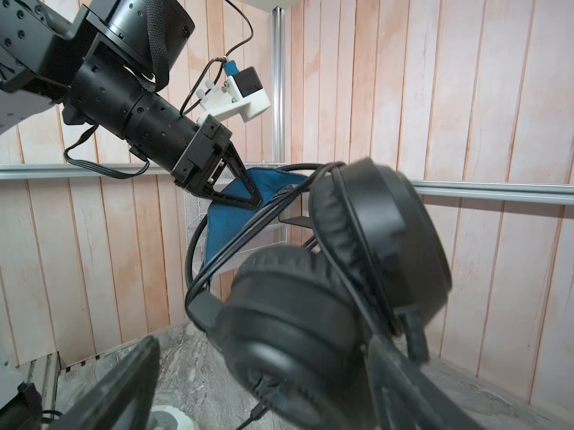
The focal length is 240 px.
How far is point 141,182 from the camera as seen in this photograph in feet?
2.127

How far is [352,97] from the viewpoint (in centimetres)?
72.6

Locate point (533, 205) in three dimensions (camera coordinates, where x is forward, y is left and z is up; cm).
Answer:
(50.1, -45.3, 1.8)

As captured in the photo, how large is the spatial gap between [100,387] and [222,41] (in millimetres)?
897

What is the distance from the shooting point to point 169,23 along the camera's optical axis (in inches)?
7.45

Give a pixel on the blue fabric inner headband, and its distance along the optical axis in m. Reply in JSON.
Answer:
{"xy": [221, 219], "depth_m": 0.246}

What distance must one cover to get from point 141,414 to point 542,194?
62.1 centimetres

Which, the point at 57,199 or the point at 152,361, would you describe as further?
the point at 57,199

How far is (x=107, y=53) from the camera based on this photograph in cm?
19.5

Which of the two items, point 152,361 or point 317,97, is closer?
point 152,361

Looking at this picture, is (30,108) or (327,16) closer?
(30,108)

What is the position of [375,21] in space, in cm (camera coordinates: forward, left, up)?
(65.6, -23.0, 48.0)

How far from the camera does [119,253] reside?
0.632 metres

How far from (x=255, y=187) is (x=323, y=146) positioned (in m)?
0.595

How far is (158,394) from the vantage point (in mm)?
470

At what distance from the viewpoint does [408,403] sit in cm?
7.6

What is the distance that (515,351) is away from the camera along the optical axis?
21.30 inches

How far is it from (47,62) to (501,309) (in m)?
0.795
